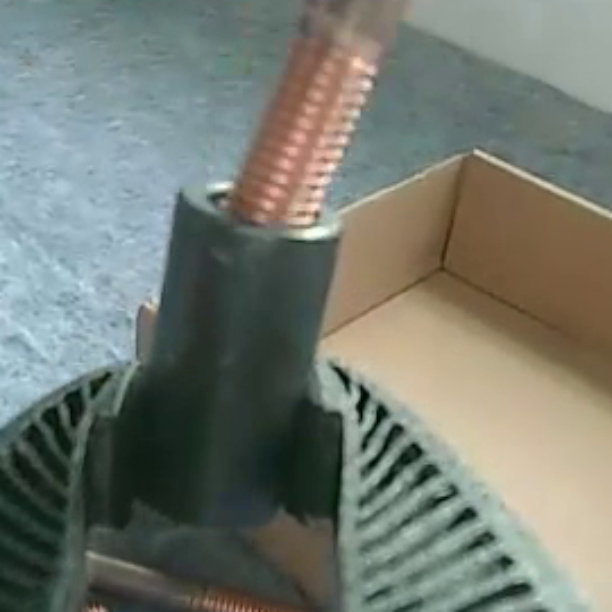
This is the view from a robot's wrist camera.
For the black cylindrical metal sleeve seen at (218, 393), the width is two centimetres.
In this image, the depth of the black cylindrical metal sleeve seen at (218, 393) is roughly eleven centimetres.
